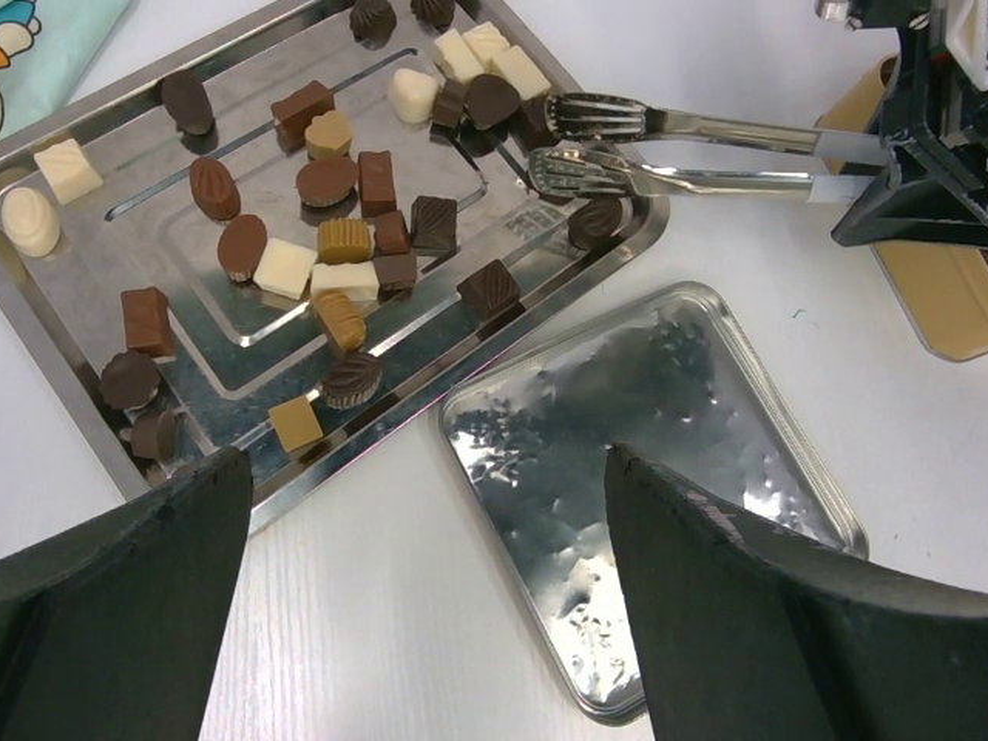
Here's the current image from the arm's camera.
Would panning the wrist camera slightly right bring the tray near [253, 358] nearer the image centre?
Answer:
no
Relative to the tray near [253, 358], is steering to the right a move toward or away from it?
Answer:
away from
